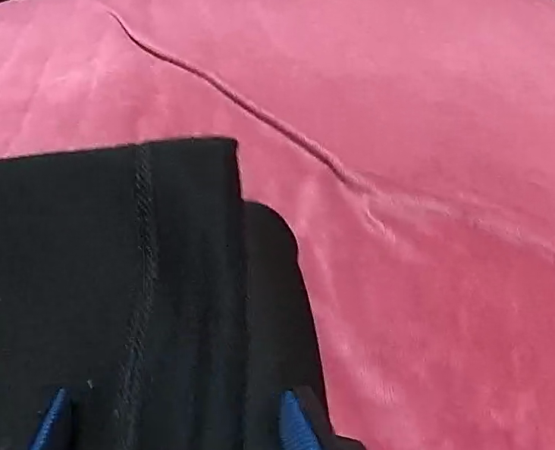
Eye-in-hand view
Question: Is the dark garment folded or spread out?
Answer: It looks folded.

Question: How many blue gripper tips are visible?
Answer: Two.

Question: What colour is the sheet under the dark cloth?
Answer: The sheet is pink.

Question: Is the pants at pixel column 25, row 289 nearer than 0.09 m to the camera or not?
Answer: nope

